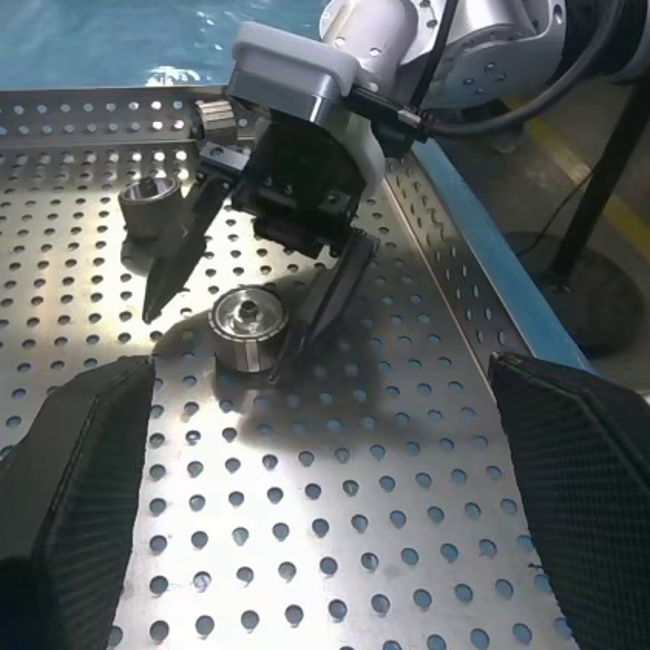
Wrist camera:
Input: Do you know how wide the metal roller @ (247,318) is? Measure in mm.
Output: About 34 mm, judging by the image.
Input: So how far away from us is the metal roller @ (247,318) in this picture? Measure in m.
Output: The metal roller @ (247,318) sits about 0.265 m away.
